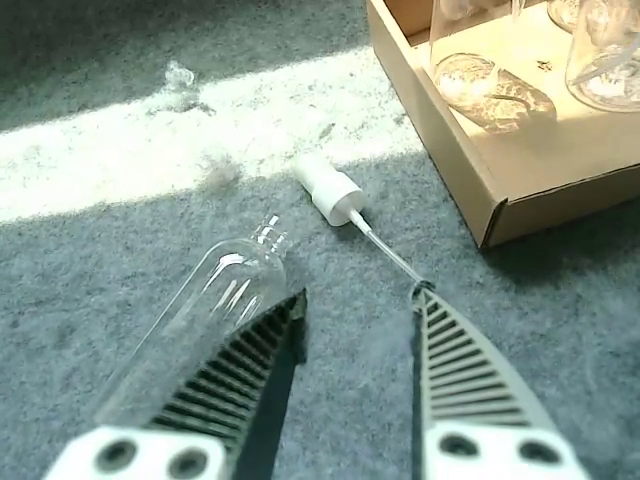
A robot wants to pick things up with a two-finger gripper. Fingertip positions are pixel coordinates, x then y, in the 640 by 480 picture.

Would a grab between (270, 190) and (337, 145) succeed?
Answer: No

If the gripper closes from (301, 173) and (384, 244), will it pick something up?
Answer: No

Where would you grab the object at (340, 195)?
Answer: [[302, 226], [370, 176]]

